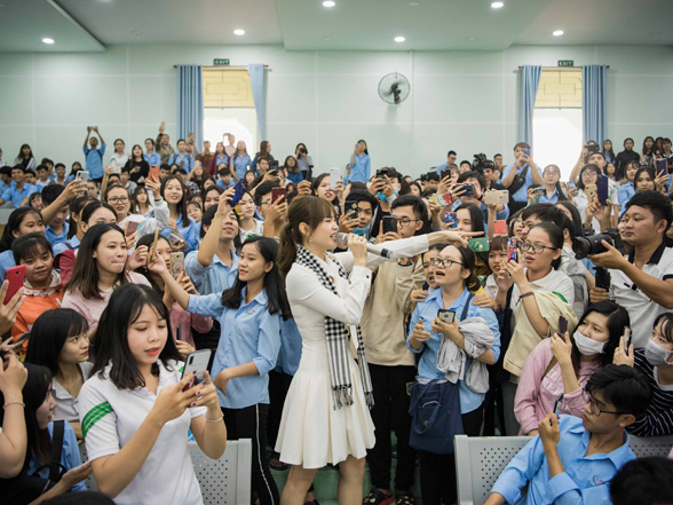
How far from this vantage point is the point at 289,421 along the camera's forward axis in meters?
2.16

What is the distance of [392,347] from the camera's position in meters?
2.87

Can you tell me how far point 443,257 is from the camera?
2651 millimetres

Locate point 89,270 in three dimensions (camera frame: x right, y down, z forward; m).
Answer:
(-1.14, 0.08, 2.57)

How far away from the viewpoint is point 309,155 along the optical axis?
40.8 feet

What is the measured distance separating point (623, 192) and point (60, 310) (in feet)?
22.0

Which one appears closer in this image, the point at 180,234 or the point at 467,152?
the point at 180,234

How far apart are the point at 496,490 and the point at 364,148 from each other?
984cm

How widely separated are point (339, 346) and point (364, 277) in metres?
0.29

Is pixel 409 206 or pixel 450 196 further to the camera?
pixel 450 196

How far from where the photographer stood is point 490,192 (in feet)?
13.3

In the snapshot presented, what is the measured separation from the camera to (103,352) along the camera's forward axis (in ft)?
5.36

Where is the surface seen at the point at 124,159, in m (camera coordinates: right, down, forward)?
(-4.22, -1.84, 11.07)

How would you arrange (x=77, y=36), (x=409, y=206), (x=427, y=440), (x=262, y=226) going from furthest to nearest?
(x=77, y=36)
(x=262, y=226)
(x=409, y=206)
(x=427, y=440)

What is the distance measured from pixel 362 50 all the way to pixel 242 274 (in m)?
10.7

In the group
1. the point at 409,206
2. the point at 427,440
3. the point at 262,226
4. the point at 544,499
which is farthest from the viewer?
the point at 262,226

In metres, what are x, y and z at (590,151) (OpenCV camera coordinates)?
(3.95, -1.57, 8.74)

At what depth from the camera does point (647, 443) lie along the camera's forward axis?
7.10ft

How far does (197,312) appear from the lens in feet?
9.00

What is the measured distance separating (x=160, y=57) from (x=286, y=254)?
1147 cm

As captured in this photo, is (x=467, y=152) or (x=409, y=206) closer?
(x=409, y=206)

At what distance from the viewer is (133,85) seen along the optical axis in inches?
486

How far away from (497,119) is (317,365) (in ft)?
37.6
